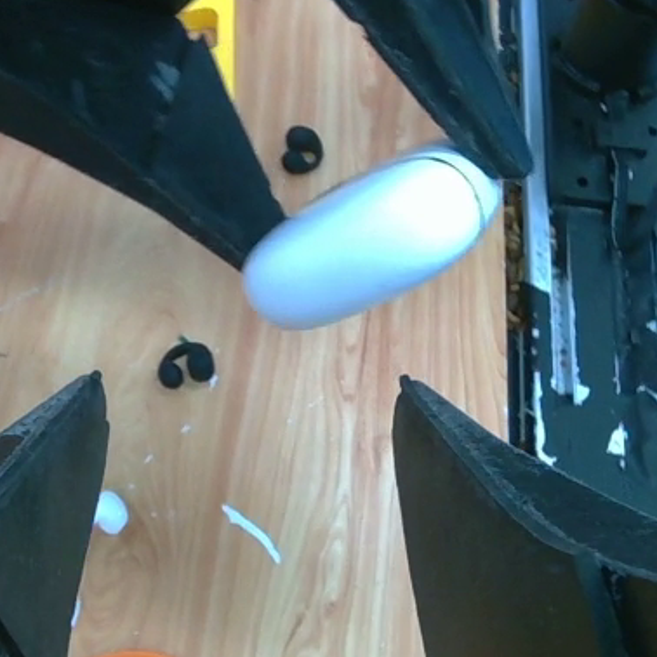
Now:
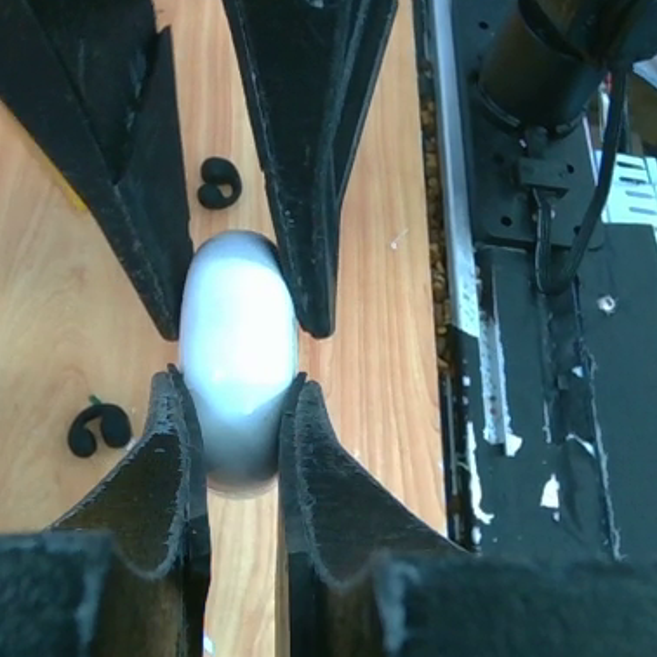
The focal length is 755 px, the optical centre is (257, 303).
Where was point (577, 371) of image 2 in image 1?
[652, 326]
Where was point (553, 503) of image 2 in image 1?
[620, 450]
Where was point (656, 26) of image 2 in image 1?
out of view
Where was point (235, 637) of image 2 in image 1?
[300, 552]
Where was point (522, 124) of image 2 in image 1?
[602, 88]
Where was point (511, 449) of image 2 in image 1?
[579, 398]
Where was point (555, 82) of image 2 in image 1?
[635, 44]
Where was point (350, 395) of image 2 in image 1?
[419, 342]
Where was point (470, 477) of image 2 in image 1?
[535, 422]
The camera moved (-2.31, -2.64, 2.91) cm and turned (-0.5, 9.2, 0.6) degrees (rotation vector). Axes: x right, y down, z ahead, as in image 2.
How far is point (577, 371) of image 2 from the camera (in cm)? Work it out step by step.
Match in image 1: (652, 326)
Lens distortion: small
Corrected for the turn = (652, 326) rotated by (0.5, -9.2, -0.6) degrees = (509, 315)
Shift in x = 509 - 577 = -68 px
Pixels from centre = 509 - 257 = 252 px
Depth = (focal length * move right - pixels from centre * move ahead) / shift = (755 * (-2.31) - 252 * 2.91) / (-68) = (-1744.05 - 733.32) / (-68) = -2477.37 / (-68) = 36.4 cm
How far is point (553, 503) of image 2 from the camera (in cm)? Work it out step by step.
Match in image 1: (620, 450)
Lens distortion: small
Corrected for the turn = (620, 450) rotated by (0.5, -9.2, -0.6) degrees = (481, 432)
Shift in x = 481 - 553 = -72 px
Pixels from centre = 481 - 257 = 224 px
Depth = (focal length * move right - pixels from centre * move ahead) / shift = (755 * (-2.31) - 224 * 2.91) / (-72) = (-1744.05 - 651.84) / (-72) = -2395.89 / (-72) = 33.3 cm
